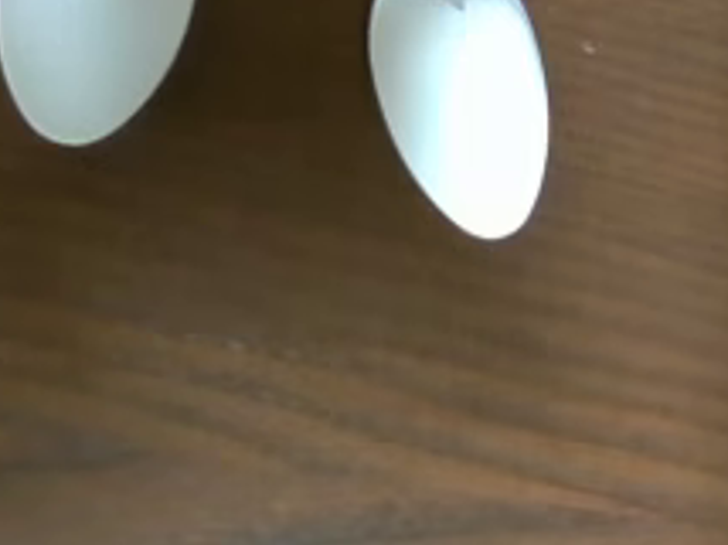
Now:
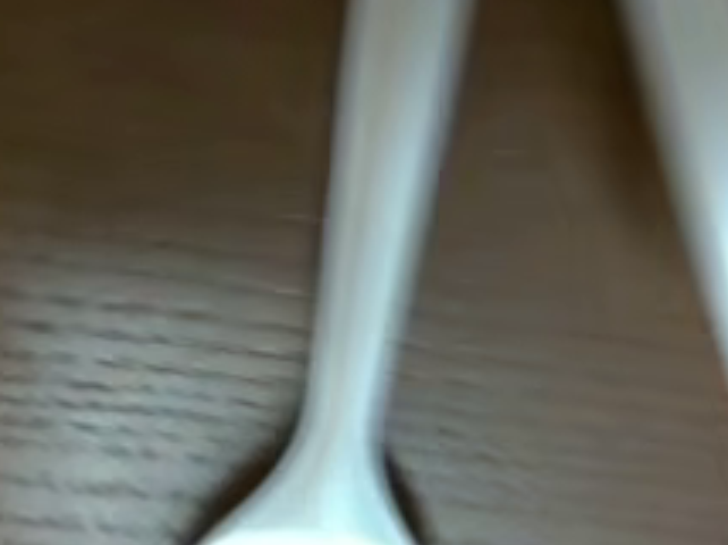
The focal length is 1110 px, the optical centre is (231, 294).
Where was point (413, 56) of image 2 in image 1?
out of view
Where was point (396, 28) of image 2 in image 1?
out of view
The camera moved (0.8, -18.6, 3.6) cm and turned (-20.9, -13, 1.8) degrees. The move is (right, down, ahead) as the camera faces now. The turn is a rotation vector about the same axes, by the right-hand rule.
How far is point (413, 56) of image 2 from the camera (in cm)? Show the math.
Match in image 1: out of view, so can't triangulate
Depth by eye ~ 13.0 cm
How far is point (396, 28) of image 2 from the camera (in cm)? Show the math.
Match in image 1: out of view, so can't triangulate
Depth by eye ~ 12.9 cm
